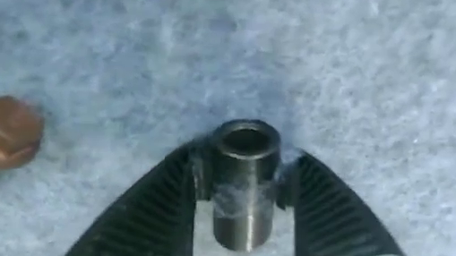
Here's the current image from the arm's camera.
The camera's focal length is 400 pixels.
Q1. Quick check: the dark metal sleeve wider than 3.5 cm?
A1. No

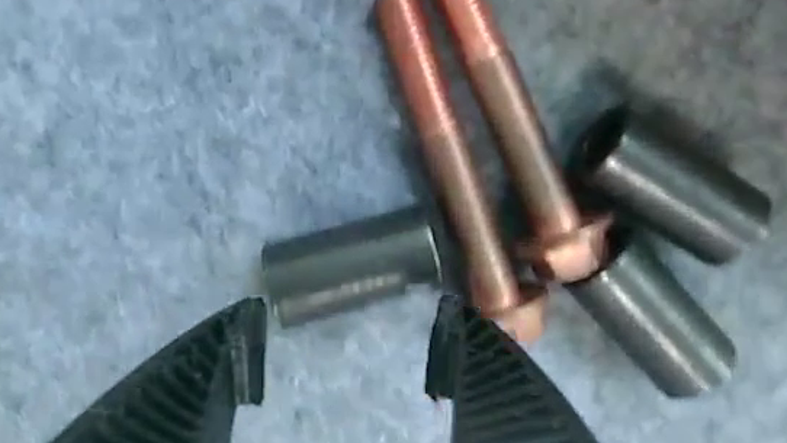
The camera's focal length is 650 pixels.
Q2. Quick check: the dark sleeve wider than 4 cm?
A2. No

